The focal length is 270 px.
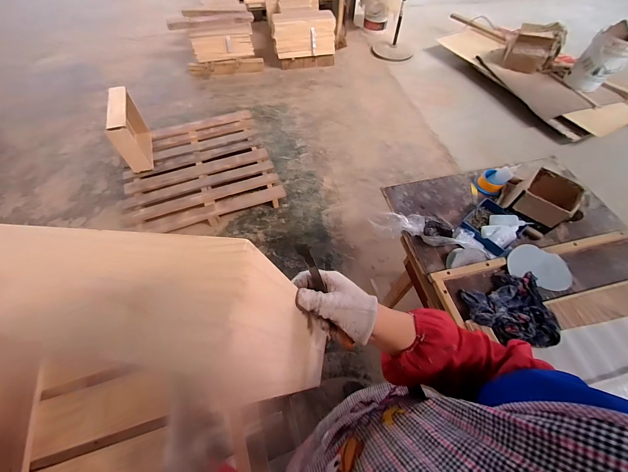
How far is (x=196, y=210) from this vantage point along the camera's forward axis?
1678 mm

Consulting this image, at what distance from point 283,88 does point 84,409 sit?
2667 millimetres

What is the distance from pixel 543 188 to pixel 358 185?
1.232 m

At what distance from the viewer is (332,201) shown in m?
1.858

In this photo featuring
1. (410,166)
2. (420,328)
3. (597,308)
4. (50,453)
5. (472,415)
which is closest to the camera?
(472,415)

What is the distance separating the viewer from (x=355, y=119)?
91.63 inches

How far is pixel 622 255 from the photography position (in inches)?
29.96

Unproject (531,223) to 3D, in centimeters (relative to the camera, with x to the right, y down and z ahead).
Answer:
(65.3, -3.7, 80.6)

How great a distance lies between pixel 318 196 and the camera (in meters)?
1.868

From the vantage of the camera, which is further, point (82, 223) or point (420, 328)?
point (82, 223)

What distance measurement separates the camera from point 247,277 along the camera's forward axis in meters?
0.206

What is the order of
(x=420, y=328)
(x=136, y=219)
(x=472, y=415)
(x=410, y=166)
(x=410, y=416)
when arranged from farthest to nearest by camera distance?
(x=410, y=166), (x=136, y=219), (x=420, y=328), (x=410, y=416), (x=472, y=415)

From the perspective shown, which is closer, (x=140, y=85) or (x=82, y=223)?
(x=82, y=223)

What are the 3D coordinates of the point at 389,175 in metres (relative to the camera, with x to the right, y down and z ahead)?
(0.532, -0.432, 1.907)

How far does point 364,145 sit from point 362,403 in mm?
1867

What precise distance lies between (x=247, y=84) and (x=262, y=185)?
1338 millimetres

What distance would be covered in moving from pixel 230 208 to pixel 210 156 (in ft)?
1.561

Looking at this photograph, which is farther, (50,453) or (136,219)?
(136,219)

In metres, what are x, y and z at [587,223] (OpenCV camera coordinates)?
(0.843, -0.039, 0.829)

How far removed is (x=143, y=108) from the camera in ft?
7.155

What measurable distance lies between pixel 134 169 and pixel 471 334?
204.4cm

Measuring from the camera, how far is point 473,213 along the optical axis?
861 millimetres

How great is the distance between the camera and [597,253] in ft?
2.531
